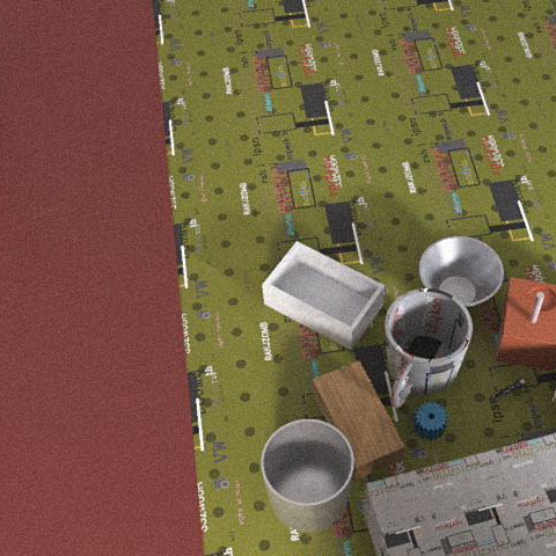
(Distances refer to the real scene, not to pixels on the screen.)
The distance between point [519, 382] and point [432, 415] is 0.10 meters.
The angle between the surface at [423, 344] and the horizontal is 0 deg.
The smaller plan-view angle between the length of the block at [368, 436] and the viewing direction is 18 deg.
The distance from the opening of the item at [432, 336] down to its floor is 0.07 meters.
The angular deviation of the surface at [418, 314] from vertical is 4 deg.
